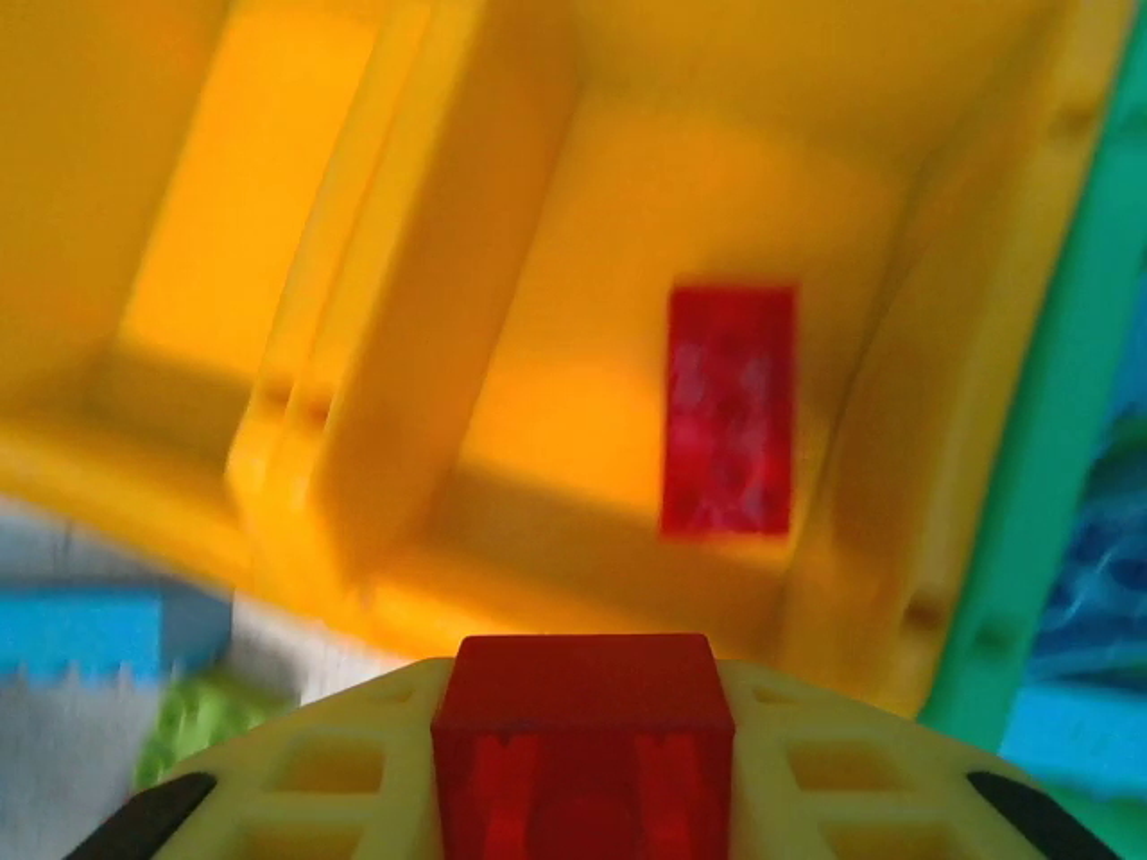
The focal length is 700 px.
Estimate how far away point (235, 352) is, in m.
0.216
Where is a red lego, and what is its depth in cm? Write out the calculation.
Pixel: (583, 728)
Opposite edges: (434, 747), (732, 747)
Size in the image = 732 - 434 = 298 px
True size ~ 2.8 cm
Depth = focal length * true size / size in the image = 700 * 2.8 / 298 = 6.6 cm
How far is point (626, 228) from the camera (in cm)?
20.2
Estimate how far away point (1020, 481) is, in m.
0.112
